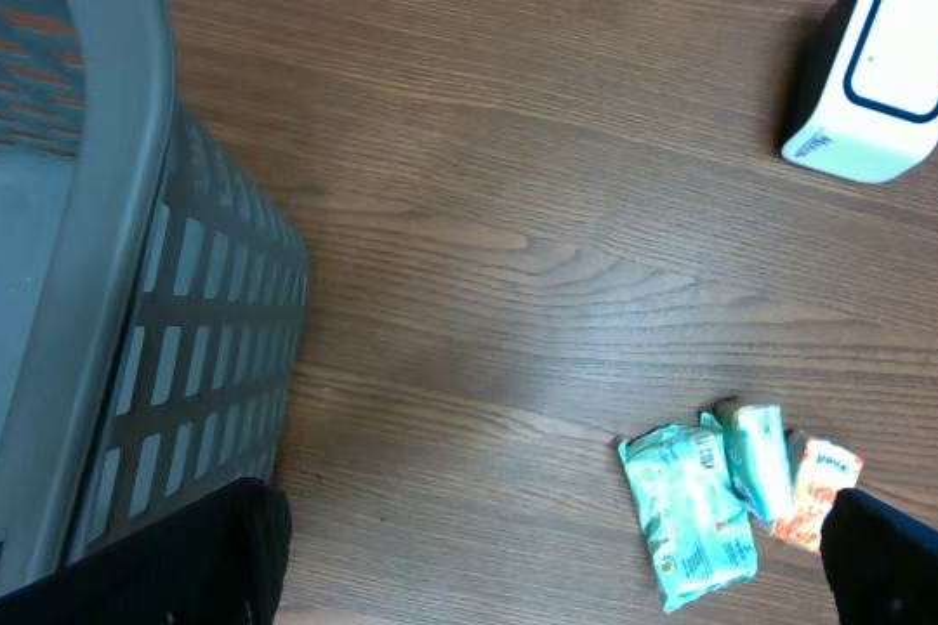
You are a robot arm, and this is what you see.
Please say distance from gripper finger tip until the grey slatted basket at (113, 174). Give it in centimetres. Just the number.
12.9
